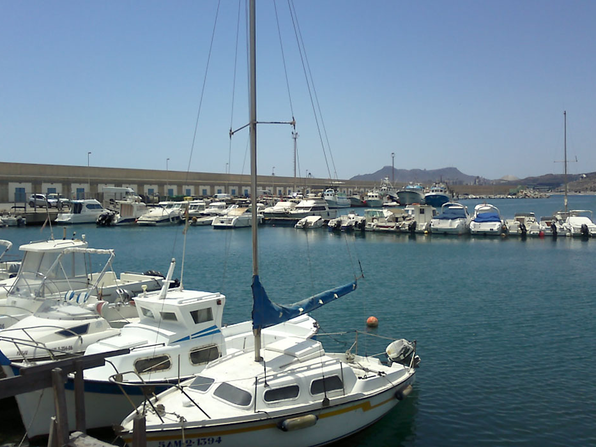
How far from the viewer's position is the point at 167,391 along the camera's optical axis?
36.8ft

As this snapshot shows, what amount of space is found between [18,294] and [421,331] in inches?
607

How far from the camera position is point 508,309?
2418 centimetres

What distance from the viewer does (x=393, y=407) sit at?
1304cm

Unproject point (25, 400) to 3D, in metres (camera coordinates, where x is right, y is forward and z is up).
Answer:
(-6.38, 11.53, -4.15)

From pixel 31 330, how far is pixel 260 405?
775 centimetres

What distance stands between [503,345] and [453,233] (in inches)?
1785

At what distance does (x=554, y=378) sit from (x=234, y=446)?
35.7 ft

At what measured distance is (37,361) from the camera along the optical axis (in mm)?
12901

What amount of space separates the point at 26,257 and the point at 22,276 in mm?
689

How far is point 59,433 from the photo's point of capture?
8070mm

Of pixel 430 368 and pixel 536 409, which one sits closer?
pixel 536 409

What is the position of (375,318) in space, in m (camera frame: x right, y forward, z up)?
(3.47, 21.99, -4.26)

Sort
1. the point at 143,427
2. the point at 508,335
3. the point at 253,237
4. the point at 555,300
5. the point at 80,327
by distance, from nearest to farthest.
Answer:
the point at 143,427 < the point at 253,237 < the point at 80,327 < the point at 508,335 < the point at 555,300

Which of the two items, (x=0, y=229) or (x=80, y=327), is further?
(x=0, y=229)

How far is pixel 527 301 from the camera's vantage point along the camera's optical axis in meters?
25.8

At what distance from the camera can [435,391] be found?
48.5 ft

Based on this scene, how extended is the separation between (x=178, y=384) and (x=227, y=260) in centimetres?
3297

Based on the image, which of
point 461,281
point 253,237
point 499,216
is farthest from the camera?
point 499,216

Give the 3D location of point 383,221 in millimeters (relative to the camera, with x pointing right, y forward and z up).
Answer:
(12068, 69585, 307)

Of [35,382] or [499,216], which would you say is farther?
[499,216]

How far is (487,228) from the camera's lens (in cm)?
6064

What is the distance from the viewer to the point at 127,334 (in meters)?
13.4
